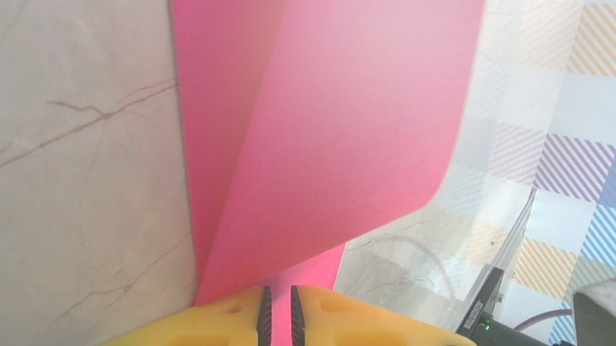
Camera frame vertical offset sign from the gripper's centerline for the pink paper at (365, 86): Up
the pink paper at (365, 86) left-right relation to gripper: Right
